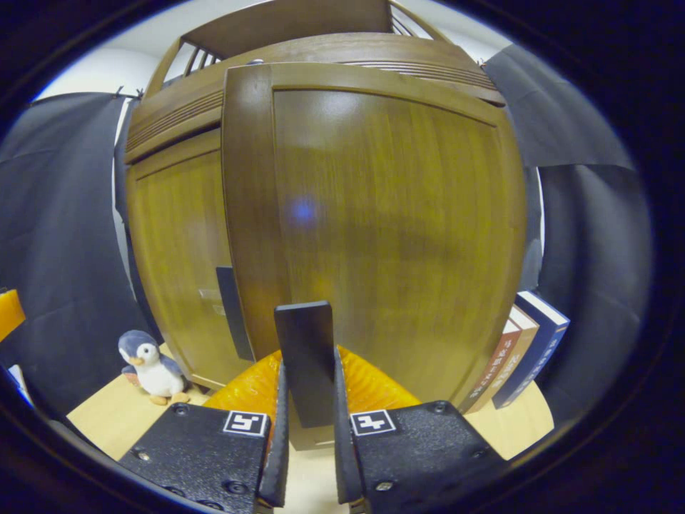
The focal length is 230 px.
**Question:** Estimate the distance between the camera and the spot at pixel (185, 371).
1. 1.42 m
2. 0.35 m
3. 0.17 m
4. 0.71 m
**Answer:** 2

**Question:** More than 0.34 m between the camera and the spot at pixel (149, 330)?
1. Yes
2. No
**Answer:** 1

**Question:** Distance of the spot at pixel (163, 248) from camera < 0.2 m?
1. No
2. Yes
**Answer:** 1

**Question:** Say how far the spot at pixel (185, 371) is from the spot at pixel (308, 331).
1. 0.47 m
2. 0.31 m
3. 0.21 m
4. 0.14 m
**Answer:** 1

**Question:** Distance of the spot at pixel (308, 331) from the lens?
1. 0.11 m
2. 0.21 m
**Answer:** 1

